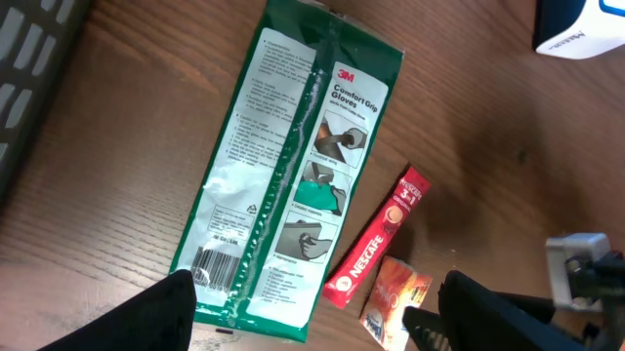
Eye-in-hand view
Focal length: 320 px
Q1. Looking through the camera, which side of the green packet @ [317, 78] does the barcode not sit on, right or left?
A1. Right.

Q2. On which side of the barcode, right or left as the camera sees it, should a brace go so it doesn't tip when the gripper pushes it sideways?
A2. Left.

